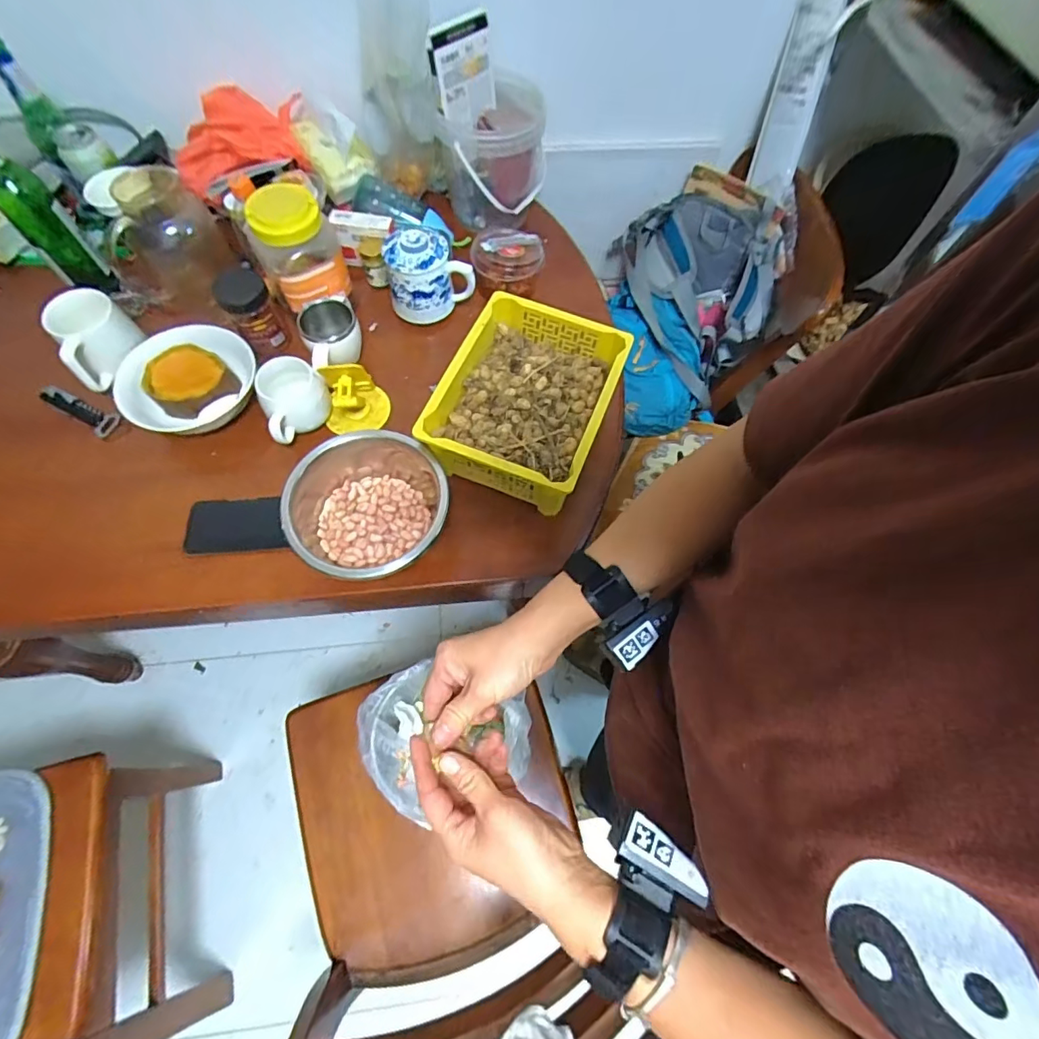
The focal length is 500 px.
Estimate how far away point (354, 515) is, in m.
0.60
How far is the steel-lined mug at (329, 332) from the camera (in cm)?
76.2
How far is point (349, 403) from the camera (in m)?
0.68
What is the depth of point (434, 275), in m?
0.75
